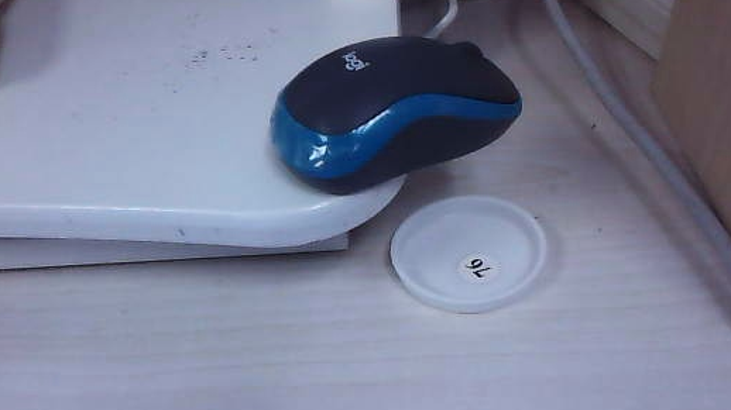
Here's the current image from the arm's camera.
The mouse at (384, 109) less wide than 3.7 cm?
(A) No
(B) Yes
Answer: A
